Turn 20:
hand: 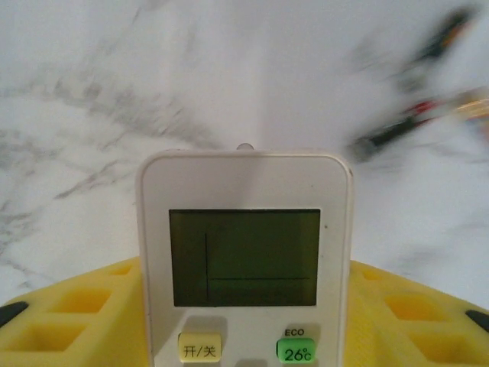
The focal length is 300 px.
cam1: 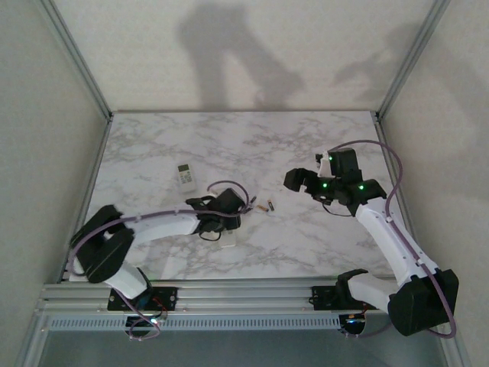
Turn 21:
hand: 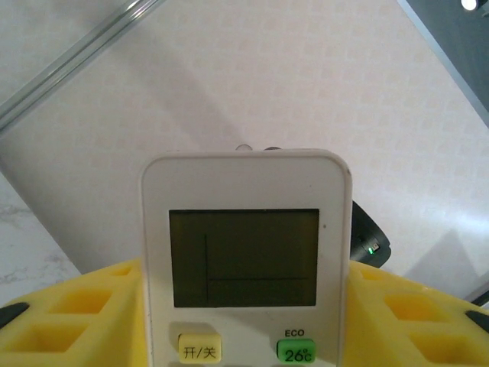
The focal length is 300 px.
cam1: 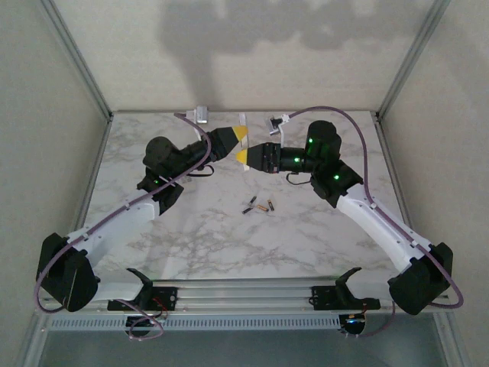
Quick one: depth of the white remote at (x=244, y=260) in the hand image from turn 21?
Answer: 8.3 centimetres.
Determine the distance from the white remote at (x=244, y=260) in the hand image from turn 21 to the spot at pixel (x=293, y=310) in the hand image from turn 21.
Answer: 2.0 centimetres.
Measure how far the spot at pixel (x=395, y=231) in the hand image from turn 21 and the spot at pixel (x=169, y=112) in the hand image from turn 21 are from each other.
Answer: 61.0 centimetres.
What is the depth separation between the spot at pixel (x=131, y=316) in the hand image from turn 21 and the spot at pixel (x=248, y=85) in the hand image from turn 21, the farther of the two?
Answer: 62.4 centimetres.
